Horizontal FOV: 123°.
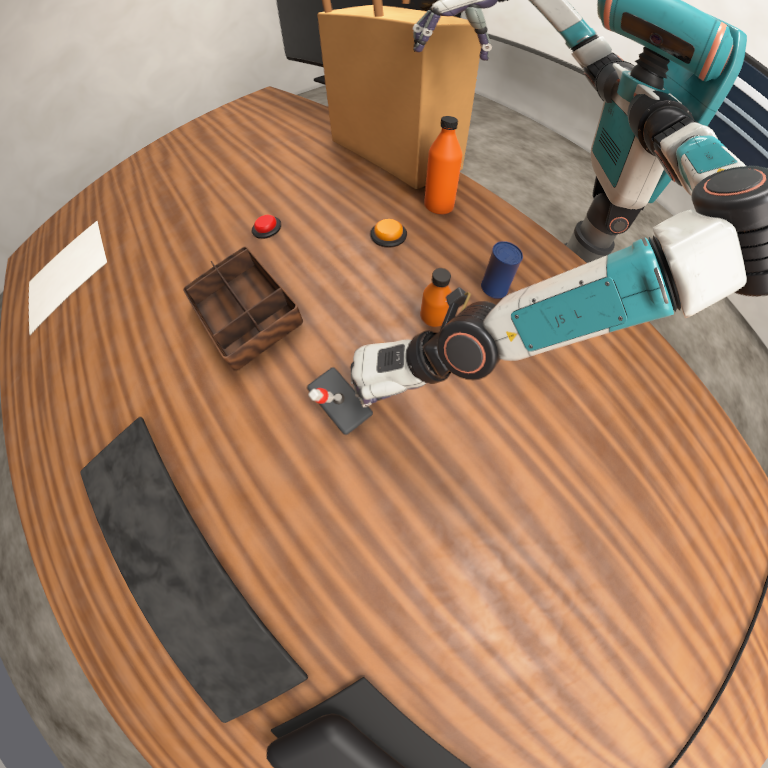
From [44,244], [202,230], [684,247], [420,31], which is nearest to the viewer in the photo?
[684,247]

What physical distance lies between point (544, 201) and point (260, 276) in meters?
1.994

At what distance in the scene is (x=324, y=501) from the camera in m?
0.526

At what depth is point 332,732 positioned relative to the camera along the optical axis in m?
0.321

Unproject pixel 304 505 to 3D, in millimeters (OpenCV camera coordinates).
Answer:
(-123, 189, 523)

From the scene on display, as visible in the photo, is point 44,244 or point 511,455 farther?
point 44,244

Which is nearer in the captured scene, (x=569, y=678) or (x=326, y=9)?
(x=569, y=678)

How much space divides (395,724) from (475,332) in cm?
57.4

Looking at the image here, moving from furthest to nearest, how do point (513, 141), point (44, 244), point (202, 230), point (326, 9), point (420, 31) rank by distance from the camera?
point (513, 141)
point (44, 244)
point (202, 230)
point (326, 9)
point (420, 31)

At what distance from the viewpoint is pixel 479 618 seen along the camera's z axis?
448mm

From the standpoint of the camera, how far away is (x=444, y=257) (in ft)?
2.340

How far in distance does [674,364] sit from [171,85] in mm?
3609

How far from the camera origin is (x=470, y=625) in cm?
44.4

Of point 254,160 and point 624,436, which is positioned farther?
point 254,160

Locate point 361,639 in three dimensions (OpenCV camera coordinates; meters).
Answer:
(-0.034, 0.383, 0.439)

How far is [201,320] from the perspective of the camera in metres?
0.597

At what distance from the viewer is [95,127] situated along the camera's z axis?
1.633m

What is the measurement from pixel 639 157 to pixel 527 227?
0.335m

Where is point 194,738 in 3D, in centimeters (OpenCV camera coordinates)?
(-33.6, 62.8, 33.9)

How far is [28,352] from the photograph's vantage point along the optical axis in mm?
654

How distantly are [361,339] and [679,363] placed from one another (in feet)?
2.328

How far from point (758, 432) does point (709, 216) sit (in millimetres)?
2301

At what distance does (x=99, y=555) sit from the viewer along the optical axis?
0.470 m
